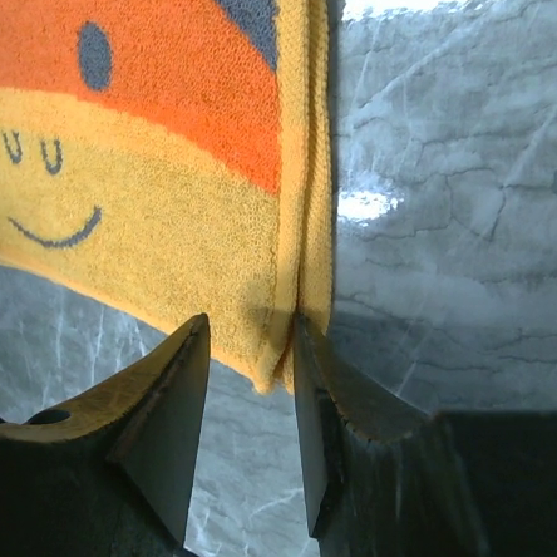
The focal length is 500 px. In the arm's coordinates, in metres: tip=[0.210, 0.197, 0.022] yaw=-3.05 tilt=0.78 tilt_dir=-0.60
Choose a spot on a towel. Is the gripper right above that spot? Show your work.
Towel: pixel (116, 126)
Where the gripper would land: (260, 321)
Error right in the picture ≈ -0.058 m
Error up in the picture ≈ 0.056 m
Picture right, in the arm's axes = (cos(yaw), sin(yaw)) = (cos(-3.05), sin(-3.05)) = (-0.996, -0.091)
Picture up, in the arm's axes = (-sin(yaw), cos(yaw)) = (0.091, -0.996)
Move = error right * picture right + error up * picture up = -0.058 * (-0.996, -0.091) + 0.056 * (0.091, -0.996) = (0.063, -0.050) m
Target = tip + move = (0.210, 0.197) + (0.063, -0.050) = (0.273, 0.147) m
Distance to move = sqrt(0.063^2 + (-0.050)^2) = 0.080 m
Lined up (within 0.02 m)? 0.080 >= 0.02, so no
